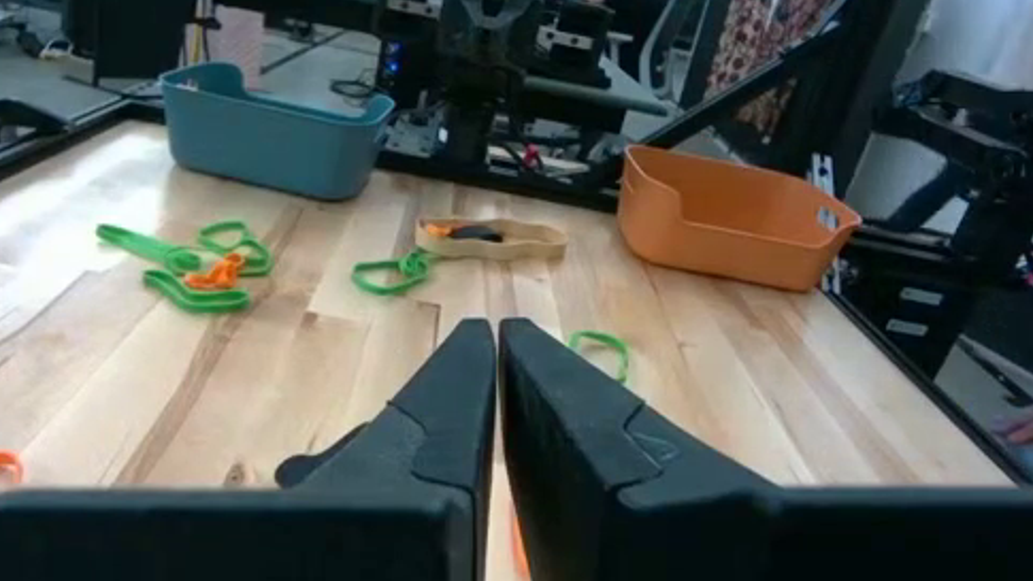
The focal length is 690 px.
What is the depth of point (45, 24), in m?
4.570
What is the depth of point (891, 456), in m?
0.418
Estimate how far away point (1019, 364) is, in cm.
239.8
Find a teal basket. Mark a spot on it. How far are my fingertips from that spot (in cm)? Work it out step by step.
Where the fingertips would meet: at (498, 346), depth ~ 11.0 cm
Teal basket: at (269, 143), depth ~ 60.6 cm
Forward = object depth - fingertip depth = 60.6 - 11.0 = 49.6 cm
Right of the fingertips ~ -15.5 cm
Down from the fingertips ~ -9.1 cm
Straight-line distance = sqrt(forward**2 + right**2 + down**2) = sqrt(49.6**2 + (-15.5)**2 + (-9.1)**2) = 52.8 cm
